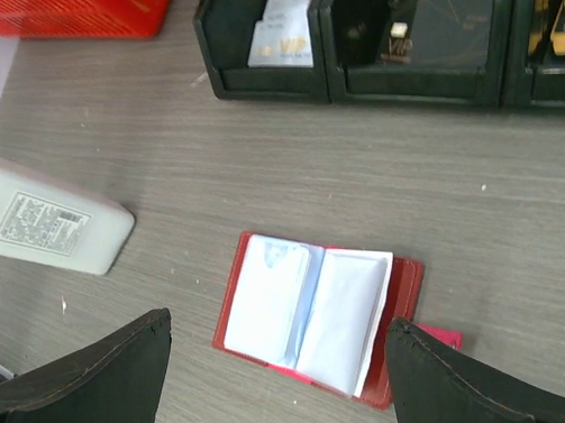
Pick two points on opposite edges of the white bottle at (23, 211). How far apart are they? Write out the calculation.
Real size: about 7.8 cm
Edge pixels: (14, 257), (33, 170)
Apparent size = sqrt((33 - 14)^2 + (257 - 170)^2) = 89 px
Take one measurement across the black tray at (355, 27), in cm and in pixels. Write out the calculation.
Real size: about 11.7 cm
Edge pixels: (325, 53), (506, 53)
Apparent size = 506 - 325 = 181 px
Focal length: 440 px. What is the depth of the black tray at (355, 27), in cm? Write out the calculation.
Depth = focal length * real size / apparent size = 440 * 11.7 / 181 = 28.4 cm
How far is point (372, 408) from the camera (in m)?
0.30
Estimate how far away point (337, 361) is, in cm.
29.5
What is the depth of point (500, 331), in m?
0.27
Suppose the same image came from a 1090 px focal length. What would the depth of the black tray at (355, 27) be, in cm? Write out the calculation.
Depth = focal length * real size / apparent size = 1090 * 11.7 / 181 = 70.5 cm
